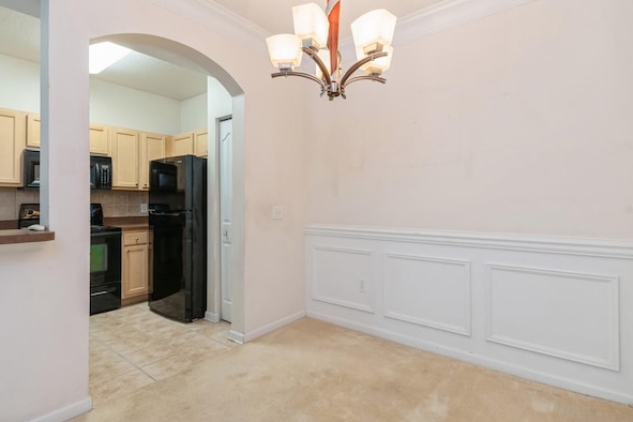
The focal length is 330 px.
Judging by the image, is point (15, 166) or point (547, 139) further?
point (15, 166)

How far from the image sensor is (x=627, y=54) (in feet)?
6.29

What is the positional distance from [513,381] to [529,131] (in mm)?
1688

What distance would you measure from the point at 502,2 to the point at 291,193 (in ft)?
7.45

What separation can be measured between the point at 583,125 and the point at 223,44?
8.68 ft

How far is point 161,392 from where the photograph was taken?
208 centimetres

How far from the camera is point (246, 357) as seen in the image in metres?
2.57

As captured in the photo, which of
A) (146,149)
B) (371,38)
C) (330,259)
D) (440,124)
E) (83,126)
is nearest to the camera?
(371,38)

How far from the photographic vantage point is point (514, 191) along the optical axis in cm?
229

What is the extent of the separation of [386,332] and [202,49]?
2.76 metres

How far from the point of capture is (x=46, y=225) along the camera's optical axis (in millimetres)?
1768

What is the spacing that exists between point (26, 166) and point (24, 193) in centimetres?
43

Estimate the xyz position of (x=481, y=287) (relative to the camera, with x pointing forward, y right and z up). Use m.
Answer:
(2.41, 1.21, -0.56)

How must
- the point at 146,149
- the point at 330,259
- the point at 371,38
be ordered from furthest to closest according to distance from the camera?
the point at 146,149 → the point at 330,259 → the point at 371,38

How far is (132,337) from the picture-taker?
2974 millimetres

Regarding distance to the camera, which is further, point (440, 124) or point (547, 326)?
point (440, 124)

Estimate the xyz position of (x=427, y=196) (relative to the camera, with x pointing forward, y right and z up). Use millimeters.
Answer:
(2663, 906, 118)

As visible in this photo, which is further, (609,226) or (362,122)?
(362,122)

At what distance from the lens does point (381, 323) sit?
2.93 metres

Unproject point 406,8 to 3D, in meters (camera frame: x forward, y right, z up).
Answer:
(2.57, 0.71, 1.60)

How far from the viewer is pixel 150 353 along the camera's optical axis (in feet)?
8.68

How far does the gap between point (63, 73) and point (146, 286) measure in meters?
2.90

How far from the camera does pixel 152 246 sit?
144 inches
